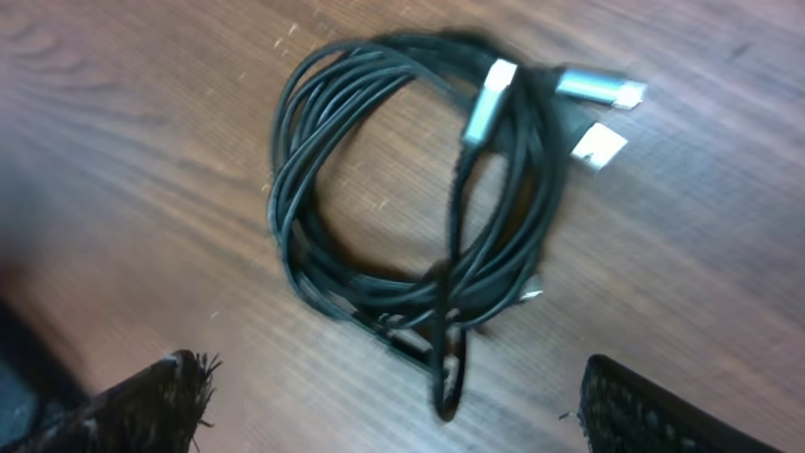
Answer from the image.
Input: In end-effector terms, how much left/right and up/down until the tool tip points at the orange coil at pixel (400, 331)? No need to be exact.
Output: I can't tell, because I don't see any orange coil.
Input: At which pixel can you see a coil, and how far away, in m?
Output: (376, 189), 0.19 m
